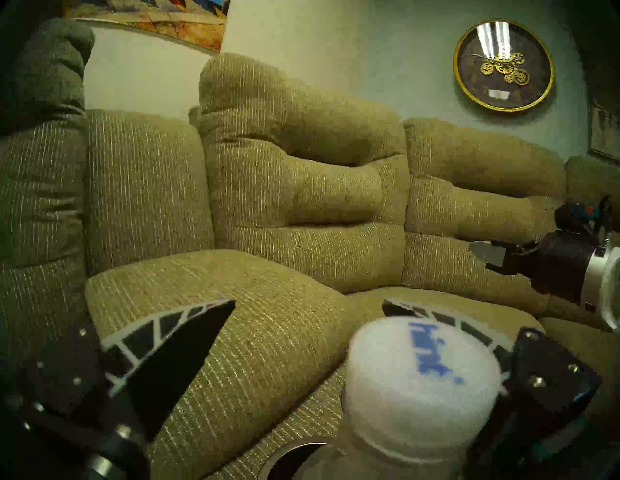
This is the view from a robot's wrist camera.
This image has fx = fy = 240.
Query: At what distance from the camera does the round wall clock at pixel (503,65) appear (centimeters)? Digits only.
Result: 99.1
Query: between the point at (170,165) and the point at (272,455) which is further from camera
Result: point at (170,165)
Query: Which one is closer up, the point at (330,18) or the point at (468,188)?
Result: point at (468,188)
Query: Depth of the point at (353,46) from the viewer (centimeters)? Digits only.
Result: 137.0
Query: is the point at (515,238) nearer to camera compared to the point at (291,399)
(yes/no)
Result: No.
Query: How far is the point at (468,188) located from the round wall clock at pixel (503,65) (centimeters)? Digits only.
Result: 89.5
